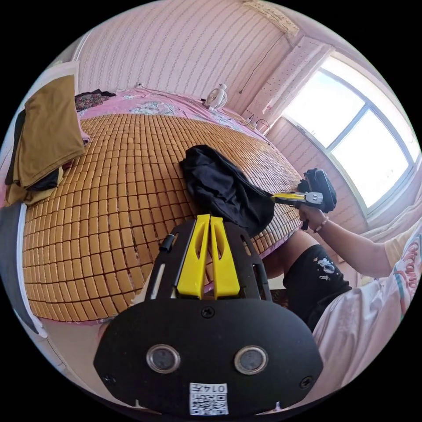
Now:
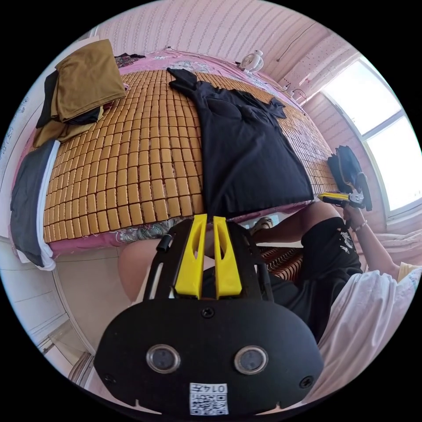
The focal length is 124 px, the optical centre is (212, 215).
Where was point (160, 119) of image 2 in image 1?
[118, 187]
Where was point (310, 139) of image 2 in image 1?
[277, 170]
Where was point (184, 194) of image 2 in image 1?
hidden
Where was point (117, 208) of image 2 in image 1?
[89, 299]
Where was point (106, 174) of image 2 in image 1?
[71, 260]
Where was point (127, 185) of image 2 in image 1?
[93, 276]
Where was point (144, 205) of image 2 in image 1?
[115, 298]
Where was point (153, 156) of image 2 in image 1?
[113, 240]
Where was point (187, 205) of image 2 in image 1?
hidden
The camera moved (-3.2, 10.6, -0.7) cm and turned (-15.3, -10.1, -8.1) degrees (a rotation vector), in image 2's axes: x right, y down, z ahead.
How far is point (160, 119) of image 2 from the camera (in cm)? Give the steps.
In image 1: (118, 187)
Lens distortion: too large to triangulate
Depth ≈ 29.3 cm
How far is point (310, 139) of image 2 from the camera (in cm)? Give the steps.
In image 1: (277, 170)
Lens distortion: too large to triangulate
Depth ≈ 63.9 cm
